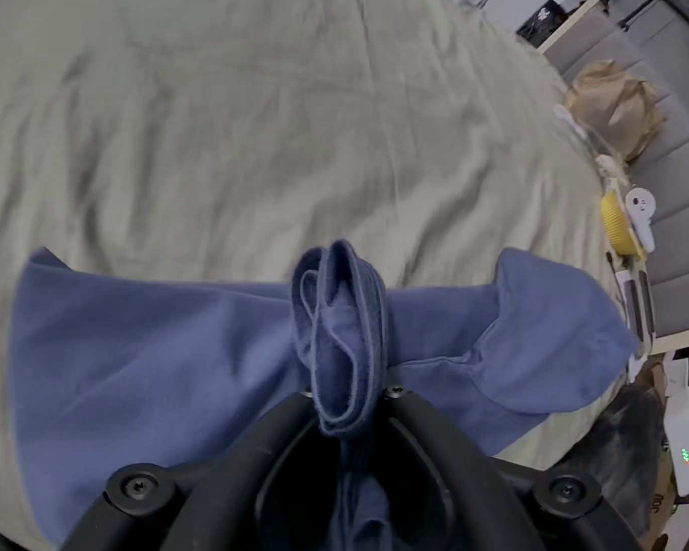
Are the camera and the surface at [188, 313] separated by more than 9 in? no
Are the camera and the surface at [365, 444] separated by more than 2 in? yes
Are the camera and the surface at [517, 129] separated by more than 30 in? no
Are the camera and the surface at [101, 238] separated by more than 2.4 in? yes
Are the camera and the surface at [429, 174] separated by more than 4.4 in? yes
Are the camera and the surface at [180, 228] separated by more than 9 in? no
